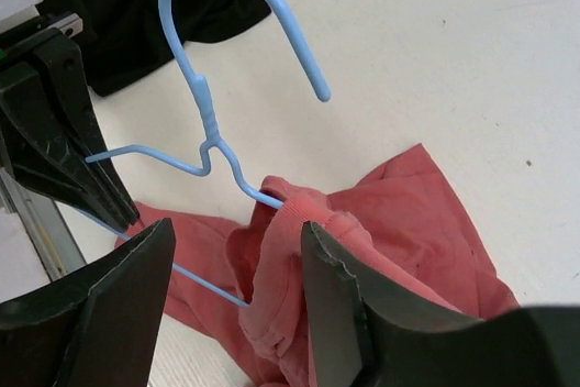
(1) Along the gripper's axis, how far is the t-shirt at 387,229 ahead of the jaws (m)? Tell me briefly.
Solution: Something like 0.166 m.
(2) left shift needed to align gripper with the t-shirt at 387,229?
Solution: No.
